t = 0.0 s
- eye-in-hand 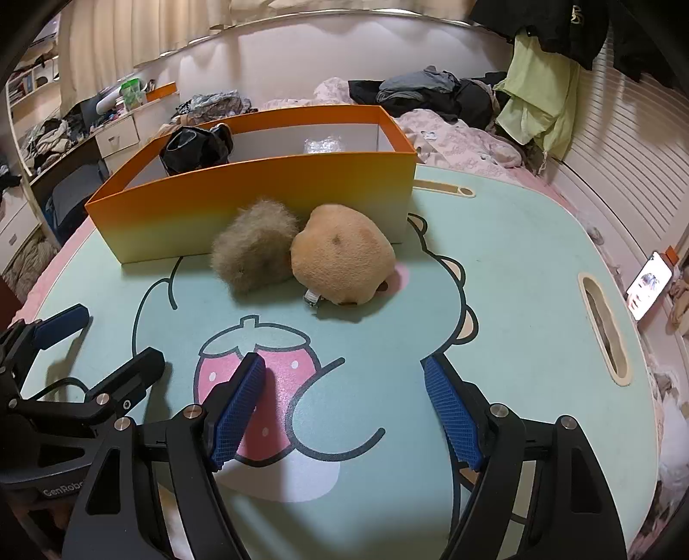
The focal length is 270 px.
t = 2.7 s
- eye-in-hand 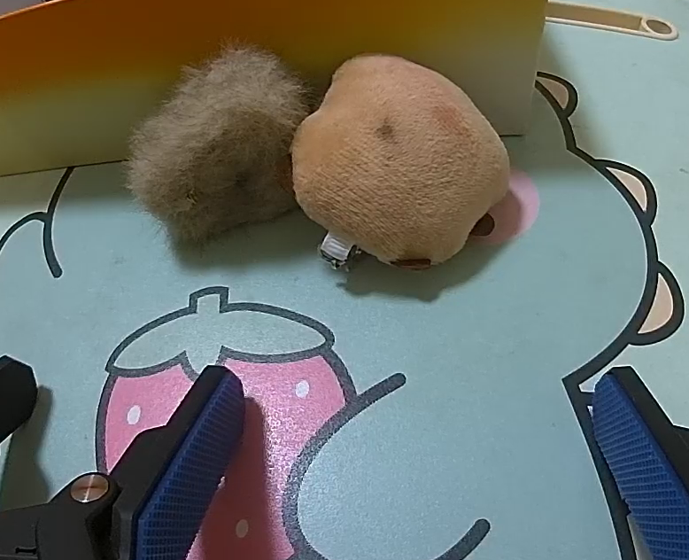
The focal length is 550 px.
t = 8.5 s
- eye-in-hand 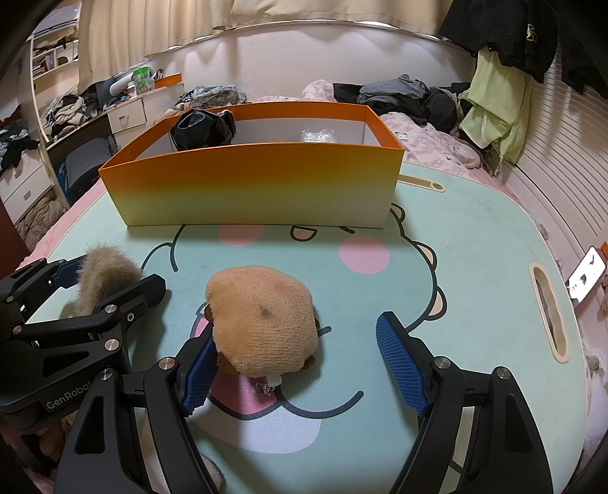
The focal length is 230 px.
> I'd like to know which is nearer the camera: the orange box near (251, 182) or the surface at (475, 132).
the orange box near (251, 182)
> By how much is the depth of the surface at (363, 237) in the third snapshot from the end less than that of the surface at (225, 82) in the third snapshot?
99.2 centimetres
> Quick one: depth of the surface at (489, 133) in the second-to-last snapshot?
13.0 centimetres
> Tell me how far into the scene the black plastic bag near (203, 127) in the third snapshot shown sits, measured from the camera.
15.4 centimetres
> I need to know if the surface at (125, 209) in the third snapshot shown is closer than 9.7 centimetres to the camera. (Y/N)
N
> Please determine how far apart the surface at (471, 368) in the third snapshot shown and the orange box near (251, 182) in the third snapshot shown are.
17.9 centimetres
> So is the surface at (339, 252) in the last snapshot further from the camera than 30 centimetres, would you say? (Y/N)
N
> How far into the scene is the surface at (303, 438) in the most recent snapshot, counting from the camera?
8.1 centimetres
